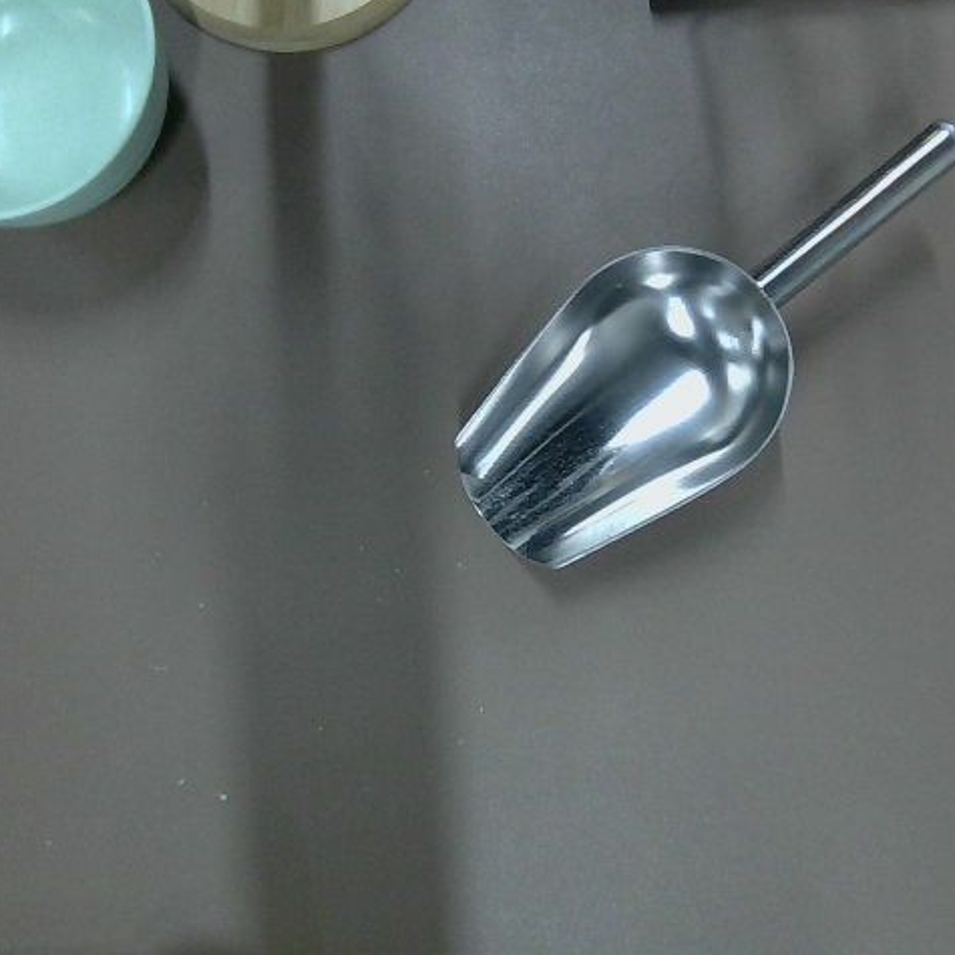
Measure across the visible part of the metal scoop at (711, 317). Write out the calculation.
True span ≈ 8.1 cm
Edges: (637, 252), (789, 387)
Span in the image = √((789 - 637)² + (387 - 252)²) = 203 px
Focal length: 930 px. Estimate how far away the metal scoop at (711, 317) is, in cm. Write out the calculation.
Depth = focal length · true span / span in the image = 930 · 8.1 / 203 = 37.1 cm
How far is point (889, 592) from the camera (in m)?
0.399
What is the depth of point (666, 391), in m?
0.385
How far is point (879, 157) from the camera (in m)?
0.412
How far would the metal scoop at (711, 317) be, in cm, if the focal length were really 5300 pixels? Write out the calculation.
Depth = focal length · true span / span in the image = 5300 · 8.1 / 203 = 211.5 cm
